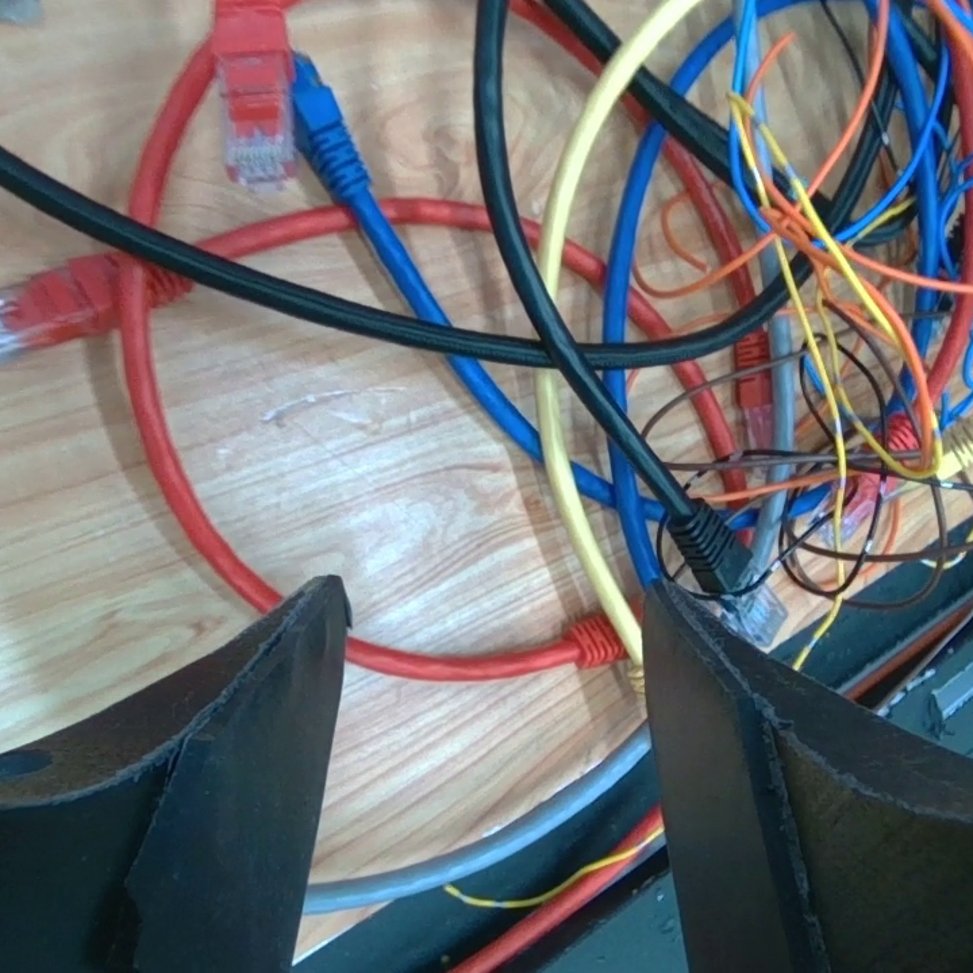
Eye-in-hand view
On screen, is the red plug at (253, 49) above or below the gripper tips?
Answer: above
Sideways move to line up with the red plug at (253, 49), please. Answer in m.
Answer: 0.042 left
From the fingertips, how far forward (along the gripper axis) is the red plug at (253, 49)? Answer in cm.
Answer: 7.5
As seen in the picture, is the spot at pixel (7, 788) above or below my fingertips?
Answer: below
